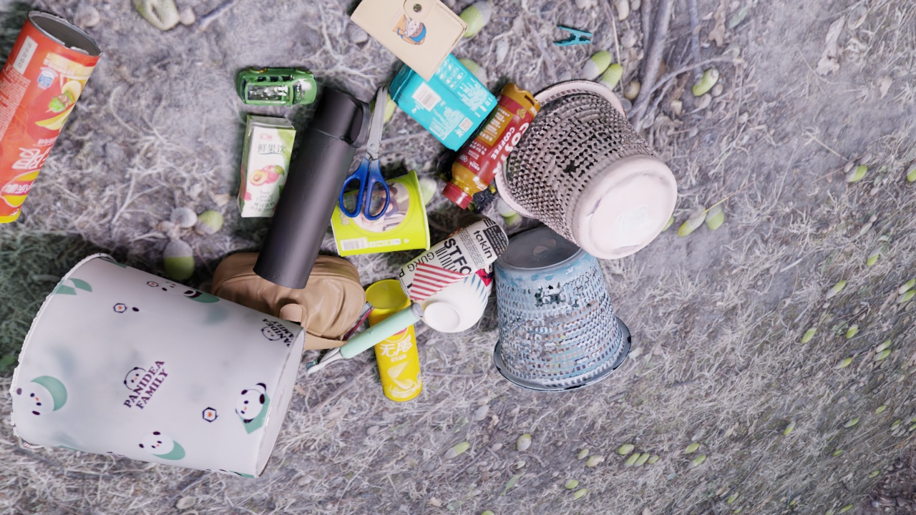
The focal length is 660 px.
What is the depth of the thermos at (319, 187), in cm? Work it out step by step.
Opposite edges: (351, 95), (273, 283)
Actual size across the line of sight ≈ 24.7 cm
Size in the image = sqrt((351 - 273)^2 + (283 - 95)^2) = 204 px
Depth = focal length * actual size / size in the image = 660 * 24.7 / 204 = 79.9 cm
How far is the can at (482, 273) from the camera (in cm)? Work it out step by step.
Opposite edges: (478, 213), (488, 289)
Actual size across the line of sight ≈ 11.9 cm
Size in the image = sqrt((488 - 478)^2 + (289 - 213)^2) = 77 px
Depth = focal length * actual size / size in the image = 660 * 11.9 / 77 = 102.0 cm
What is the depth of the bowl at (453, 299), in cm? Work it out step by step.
Opposite edges: (421, 319), (492, 278)
Actual size across the line of sight ≈ 12.4 cm
Size in the image = sqrt((492 - 421)^2 + (319 - 278)^2) = 82 px
Depth = focal length * actual size / size in the image = 660 * 12.4 / 82 = 99.8 cm
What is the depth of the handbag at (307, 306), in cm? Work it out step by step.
Opposite edges: (218, 263), (346, 339)
Actual size across the line of sight ≈ 20.5 cm
Size in the image = sqrt((346 - 218)^2 + (339 - 263)^2) = 149 px
Depth = focal length * actual size / size in the image = 660 * 20.5 / 149 = 90.8 cm
